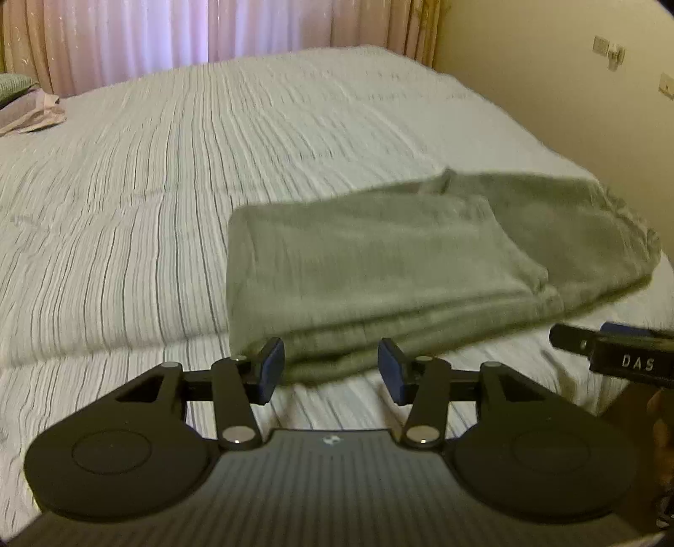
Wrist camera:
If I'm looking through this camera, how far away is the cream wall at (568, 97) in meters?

1.013

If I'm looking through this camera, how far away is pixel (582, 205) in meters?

0.353

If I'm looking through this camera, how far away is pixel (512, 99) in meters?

1.322

